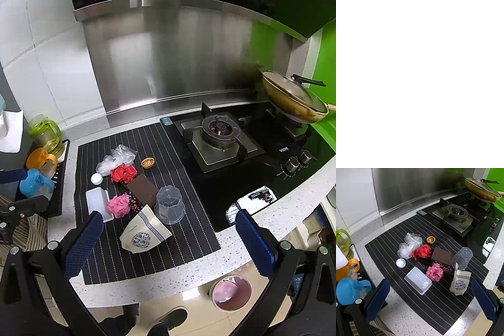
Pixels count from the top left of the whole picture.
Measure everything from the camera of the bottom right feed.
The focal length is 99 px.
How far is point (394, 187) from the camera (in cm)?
32.9
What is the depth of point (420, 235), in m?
0.41
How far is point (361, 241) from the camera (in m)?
0.36
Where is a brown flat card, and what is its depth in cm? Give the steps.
Position in the image: (442, 255)
Edges: (432, 253), (452, 260)
Size in pixels = sqrt((452 - 432)^2 + (260 - 253)^2) = 21 px
Physical size ≈ 7.1 cm
Depth = focal length * physical size / size in pixels = 99 * 7.1 / 21 = 33.5 cm
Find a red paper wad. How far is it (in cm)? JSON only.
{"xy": [421, 252], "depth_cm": 31.1}
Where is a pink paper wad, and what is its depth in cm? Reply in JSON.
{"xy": [435, 273], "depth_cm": 29.2}
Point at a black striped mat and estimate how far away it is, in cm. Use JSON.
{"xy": [413, 227], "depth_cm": 42.9}
